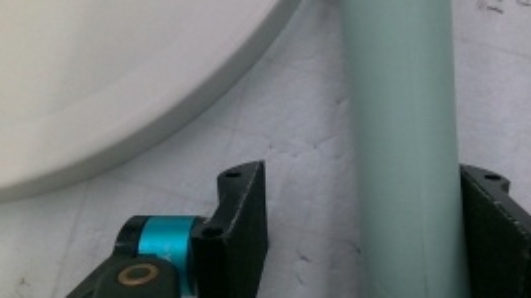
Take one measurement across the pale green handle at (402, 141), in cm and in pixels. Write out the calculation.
Physical span ≈ 2.1 cm
Opposite edges: (357, 145), (455, 138)
Span in pixels = √((455 − 357)² + (145 − 138)²) = 98 px
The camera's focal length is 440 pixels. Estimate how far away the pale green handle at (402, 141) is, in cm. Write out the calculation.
Distance from the camera = focal length × physical span ÷ span in pixels = 440 × 2.1 ÷ 98 = 9.4 cm
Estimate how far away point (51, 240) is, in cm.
10.9
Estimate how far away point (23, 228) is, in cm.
10.9
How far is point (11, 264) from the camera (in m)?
0.108
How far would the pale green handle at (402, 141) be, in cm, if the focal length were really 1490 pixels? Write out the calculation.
Distance from the camera = focal length × physical span ÷ span in pixels = 1490 × 2.1 ÷ 98 = 31.9 cm
